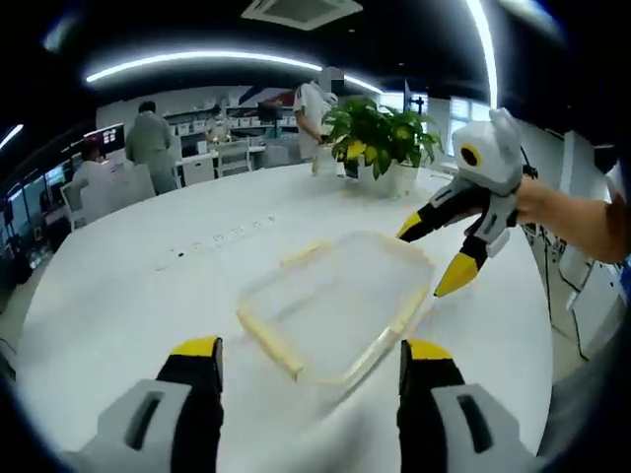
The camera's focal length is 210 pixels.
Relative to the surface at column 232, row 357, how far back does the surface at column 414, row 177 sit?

approx. 37.7 cm

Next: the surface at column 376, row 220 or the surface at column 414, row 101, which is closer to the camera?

the surface at column 376, row 220

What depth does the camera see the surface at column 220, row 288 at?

approx. 24.7 cm

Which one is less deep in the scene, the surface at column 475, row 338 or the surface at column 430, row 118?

the surface at column 475, row 338

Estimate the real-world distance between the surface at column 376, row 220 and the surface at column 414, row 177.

approx. 23.6 cm

